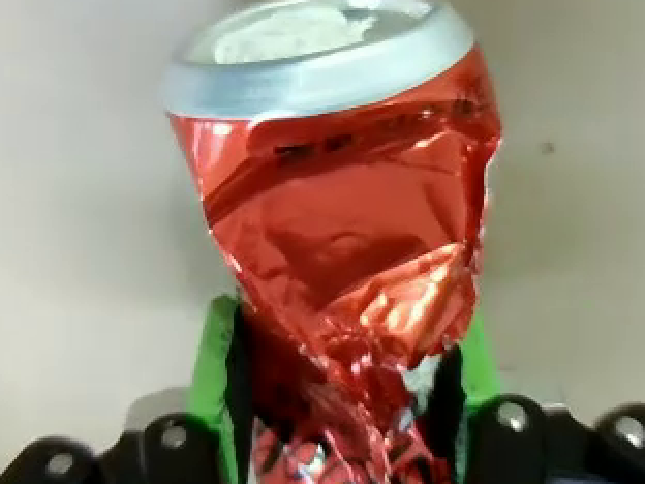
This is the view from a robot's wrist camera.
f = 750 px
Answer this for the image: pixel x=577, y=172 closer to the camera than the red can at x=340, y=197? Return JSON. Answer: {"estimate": false}
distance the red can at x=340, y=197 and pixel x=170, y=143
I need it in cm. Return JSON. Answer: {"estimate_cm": 5.8}
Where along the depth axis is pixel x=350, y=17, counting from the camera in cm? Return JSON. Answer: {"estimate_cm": 12.0}
